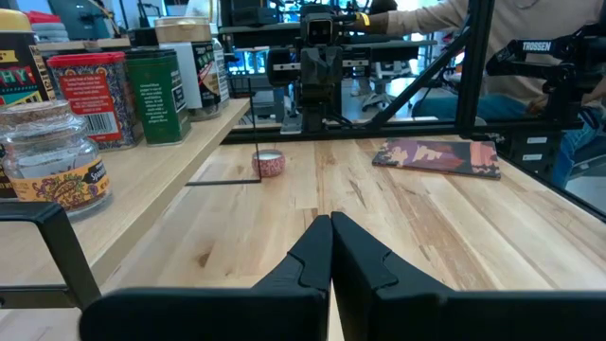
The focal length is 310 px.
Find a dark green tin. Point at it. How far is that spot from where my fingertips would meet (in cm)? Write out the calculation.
Where the fingertips would meet: pixel (333, 227), depth ≈ 11.0 cm
Dark green tin: pixel (154, 76), depth ≈ 25.4 cm
Ahead = object depth − fingertip depth = 25.4 − 11.0 = 14.4 cm
Right of the fingertips ≈ -13.6 cm
Down from the fingertips ≈ -10.0 cm
Total distance = √(ahead² + right² + down²) = √(14.4² + (-13.6)² + (-10.0)²) = 22.2 cm
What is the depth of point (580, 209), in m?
0.417
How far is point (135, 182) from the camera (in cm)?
21.4
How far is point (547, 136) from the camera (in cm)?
74.3
